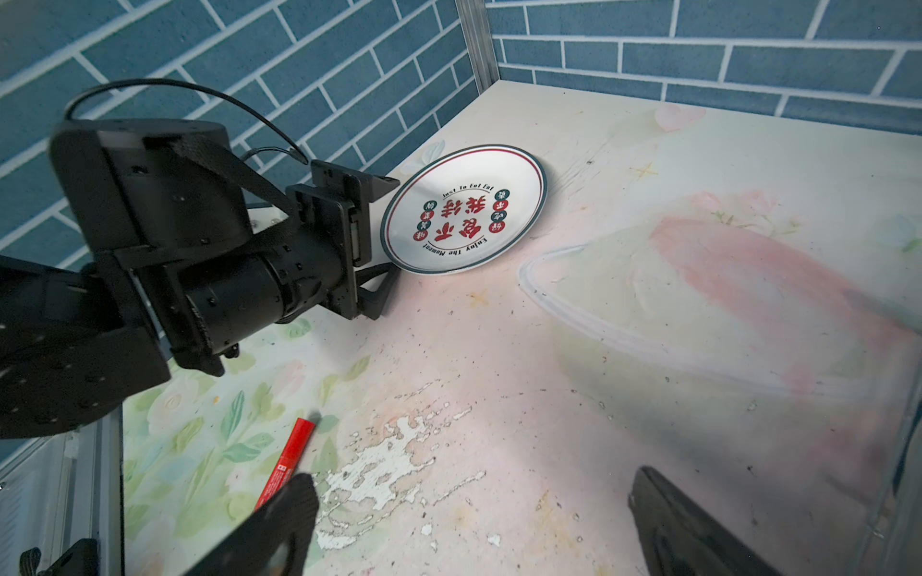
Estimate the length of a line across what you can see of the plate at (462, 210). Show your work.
Real size: about 20.0 cm
Edge pixels: (386, 254), (540, 166)
Apparent size = sqrt((540 - 386)^2 + (254 - 166)^2) = 177 px
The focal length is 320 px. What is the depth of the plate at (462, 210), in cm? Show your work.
Distance from the camera = focal length * real size / apparent size = 320 * 20.0 / 177 = 36.2 cm
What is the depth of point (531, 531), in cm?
20.8
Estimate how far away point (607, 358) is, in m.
0.25
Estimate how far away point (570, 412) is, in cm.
23.9
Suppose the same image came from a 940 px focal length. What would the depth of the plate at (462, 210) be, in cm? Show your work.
Distance from the camera = focal length * real size / apparent size = 940 * 20.0 / 177 = 106.2 cm
